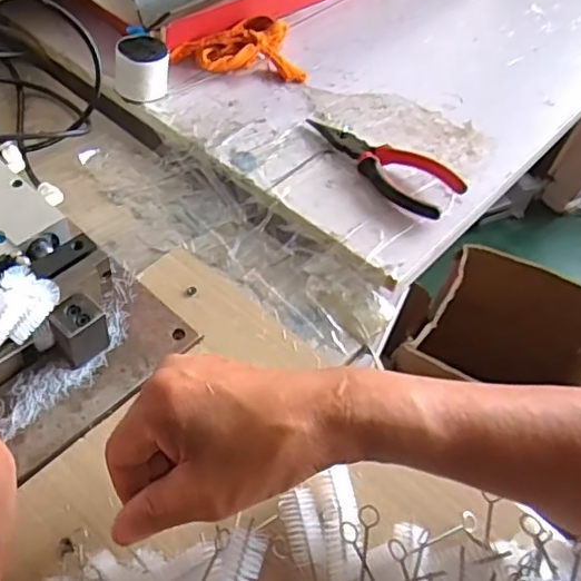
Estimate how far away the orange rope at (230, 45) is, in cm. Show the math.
Opposite edges: (170, 56), (306, 72)
Physical size ≈ 14.6 cm
Size in pixels = √((306 - 170)² + (72 - 56)²) = 137 px
Focal length ≈ 630 px
Depth = focal length × physical size / size in pixels = 630 × 14.6 / 137 = 67.1 cm
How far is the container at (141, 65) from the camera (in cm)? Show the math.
Opposite edges: (141, 34), (141, 103)
Physical size ≈ 6.8 cm
Size in pixels = 103 - 34 = 69 px
Depth = focal length × physical size / size in pixels = 630 × 6.8 / 69 = 62.1 cm
